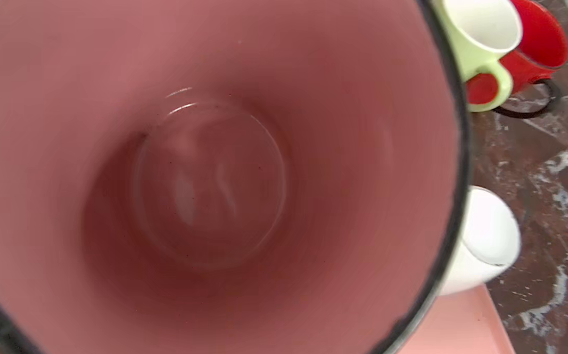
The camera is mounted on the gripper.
Tell me the distance from the camera to the point at (540, 17).
=> Its depth is about 16.0 inches.
What's the depth of the point at (536, 134) in this frame?
=> 18.7 inches or so.
Depth comparison between the point at (501, 239) and the point at (559, 184): which is farther?
=> That's the point at (559, 184).
Find the distance between the point at (537, 133) and the camera.
=> Roughly 18.7 inches.
distance camera the point at (543, 149)
=> Roughly 18.4 inches from the viewpoint.
